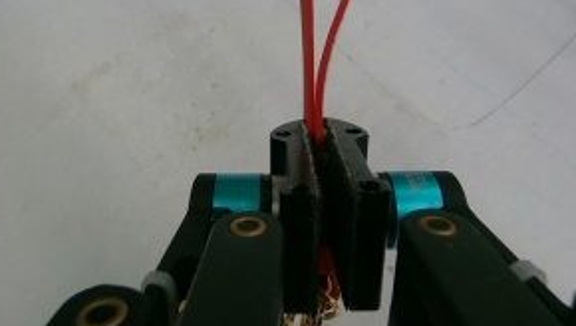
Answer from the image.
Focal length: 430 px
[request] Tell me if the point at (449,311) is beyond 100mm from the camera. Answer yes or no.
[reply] No
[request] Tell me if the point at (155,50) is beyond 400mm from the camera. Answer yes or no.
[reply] No
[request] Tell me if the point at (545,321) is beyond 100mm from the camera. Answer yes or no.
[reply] No
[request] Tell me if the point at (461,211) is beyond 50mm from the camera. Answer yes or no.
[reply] Yes
